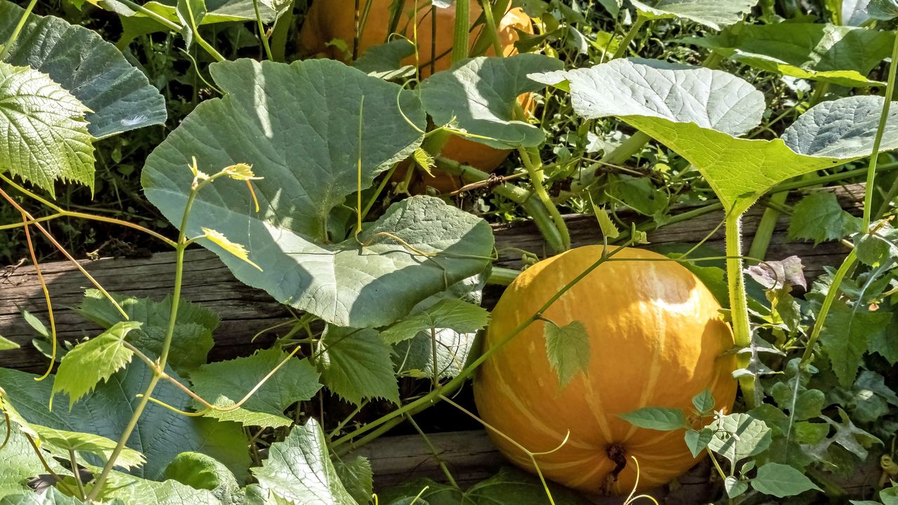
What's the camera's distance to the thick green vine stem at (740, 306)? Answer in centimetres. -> 136
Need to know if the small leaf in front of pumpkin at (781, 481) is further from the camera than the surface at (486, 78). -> No
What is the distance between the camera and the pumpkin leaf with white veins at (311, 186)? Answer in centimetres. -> 137
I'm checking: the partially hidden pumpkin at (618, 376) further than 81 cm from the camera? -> Yes
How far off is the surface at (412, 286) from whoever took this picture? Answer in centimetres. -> 133
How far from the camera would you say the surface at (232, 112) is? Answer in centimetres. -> 136
